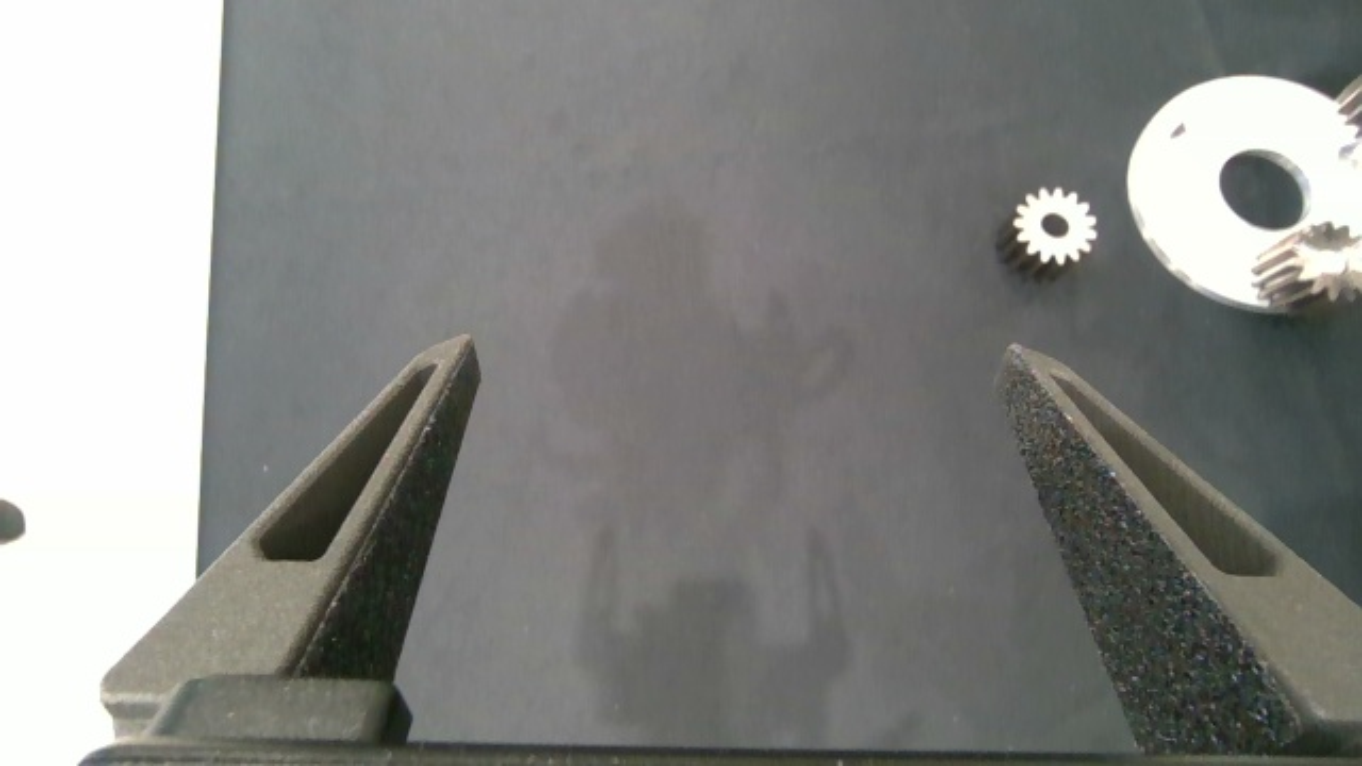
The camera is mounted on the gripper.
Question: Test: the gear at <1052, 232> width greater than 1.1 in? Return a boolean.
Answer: True

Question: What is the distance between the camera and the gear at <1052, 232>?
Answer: Approximately 14.4 in.

